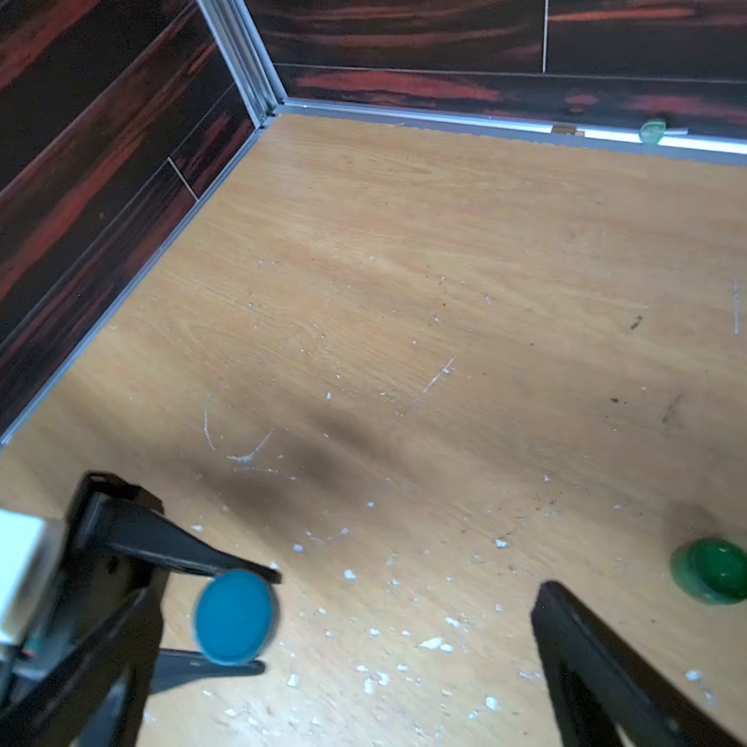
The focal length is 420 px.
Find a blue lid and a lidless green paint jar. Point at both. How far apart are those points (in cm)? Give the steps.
Blue lid: pixel (236, 605), depth: about 16.9 cm
Lidless green paint jar: pixel (713, 569), depth: about 24.1 cm
Offset across the image: about 25.9 cm
Depth offset = 24.1 - 16.9 = 7.2 cm
Total distance = sqrt(offset across the image^2 + depth offset^2) = sqrt(25.9^2 + 7.2^2) = 26.9 cm
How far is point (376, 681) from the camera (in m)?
0.294
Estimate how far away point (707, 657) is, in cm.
24.6
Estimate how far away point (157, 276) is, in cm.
59.5
